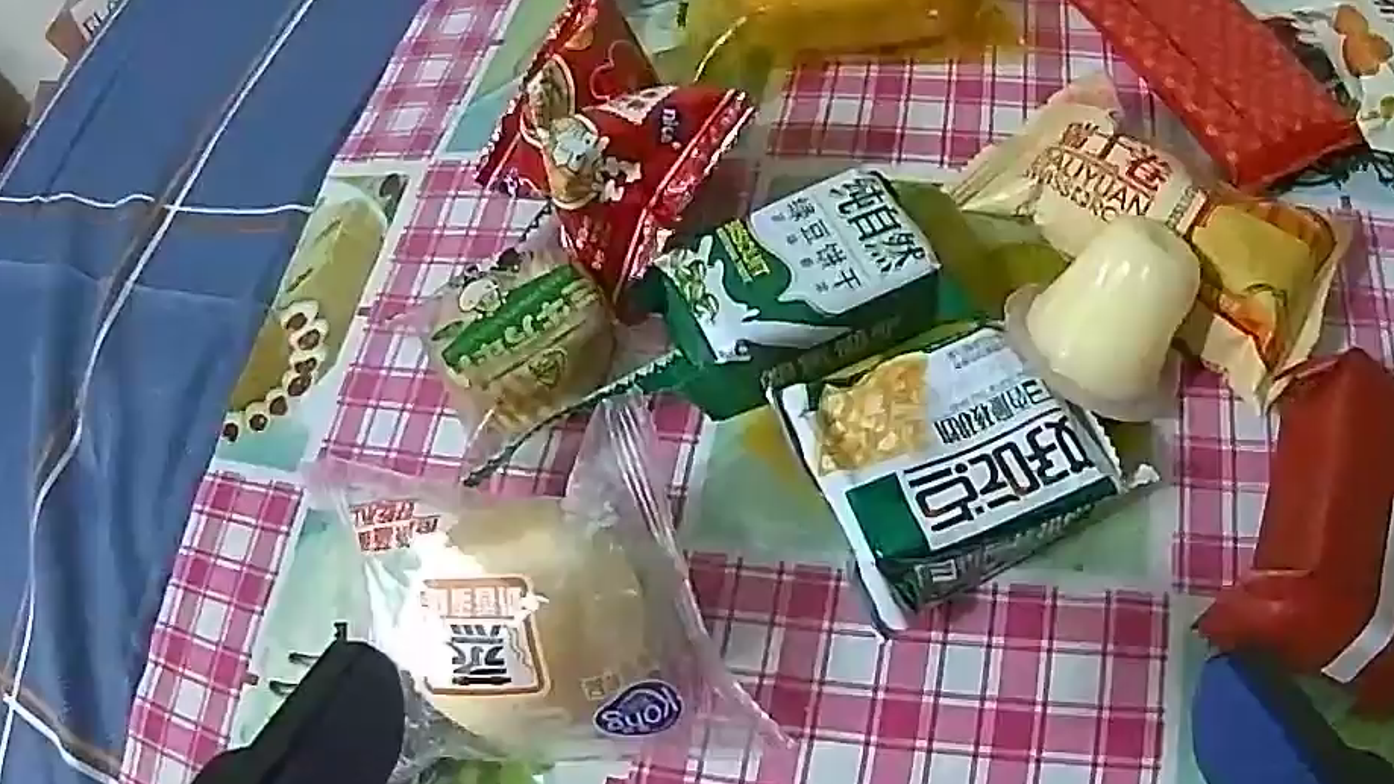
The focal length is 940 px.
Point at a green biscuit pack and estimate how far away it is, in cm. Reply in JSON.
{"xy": [953, 467], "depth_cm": 20.3}
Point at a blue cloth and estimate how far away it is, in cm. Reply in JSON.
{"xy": [111, 282], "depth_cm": 31.3}
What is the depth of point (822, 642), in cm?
21.4
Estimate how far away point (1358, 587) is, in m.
0.170
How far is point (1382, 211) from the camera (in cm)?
24.4
